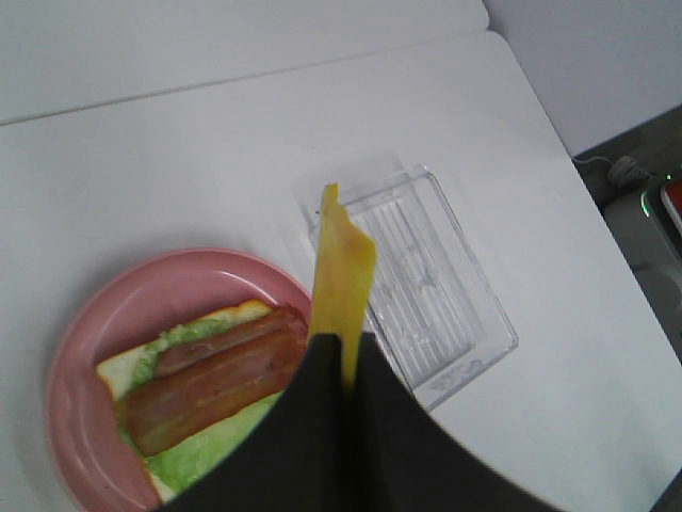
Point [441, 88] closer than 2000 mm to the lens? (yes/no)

Yes

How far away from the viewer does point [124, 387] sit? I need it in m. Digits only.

0.350

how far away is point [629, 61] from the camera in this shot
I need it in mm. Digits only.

607

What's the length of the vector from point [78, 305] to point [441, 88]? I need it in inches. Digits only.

17.9

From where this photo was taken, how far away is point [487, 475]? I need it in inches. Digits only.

2.6

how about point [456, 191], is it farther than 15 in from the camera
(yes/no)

Yes

